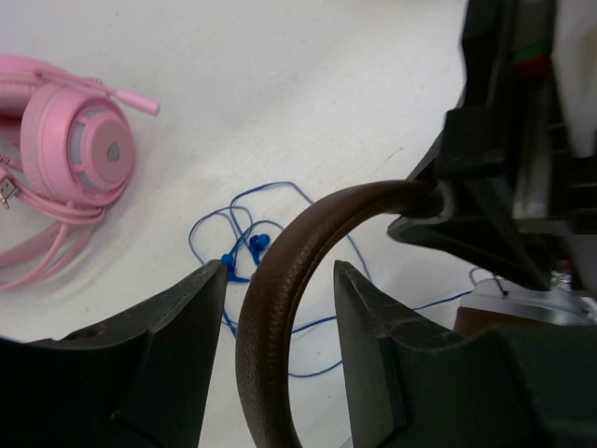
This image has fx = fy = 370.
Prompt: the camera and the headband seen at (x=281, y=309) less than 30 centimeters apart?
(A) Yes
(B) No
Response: A

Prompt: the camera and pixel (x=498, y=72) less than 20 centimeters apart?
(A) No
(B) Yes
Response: B

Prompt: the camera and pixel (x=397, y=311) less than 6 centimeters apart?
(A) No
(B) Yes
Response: A

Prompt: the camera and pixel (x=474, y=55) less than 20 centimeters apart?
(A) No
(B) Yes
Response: B

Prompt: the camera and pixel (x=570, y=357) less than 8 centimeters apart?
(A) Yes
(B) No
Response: A

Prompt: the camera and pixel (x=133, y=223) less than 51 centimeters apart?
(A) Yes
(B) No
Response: A

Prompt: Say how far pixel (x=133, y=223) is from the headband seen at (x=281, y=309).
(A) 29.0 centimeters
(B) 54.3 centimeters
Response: A

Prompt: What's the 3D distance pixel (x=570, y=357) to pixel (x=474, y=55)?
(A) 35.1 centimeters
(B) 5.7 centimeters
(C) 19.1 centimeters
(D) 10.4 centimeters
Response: D

